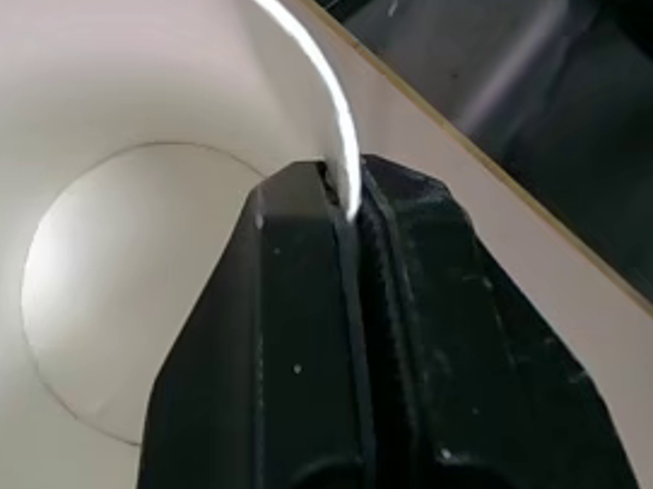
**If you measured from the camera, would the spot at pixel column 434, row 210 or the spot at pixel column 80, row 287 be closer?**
spot at pixel column 434, row 210

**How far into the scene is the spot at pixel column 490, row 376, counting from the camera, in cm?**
6.7

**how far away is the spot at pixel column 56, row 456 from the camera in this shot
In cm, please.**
13.7

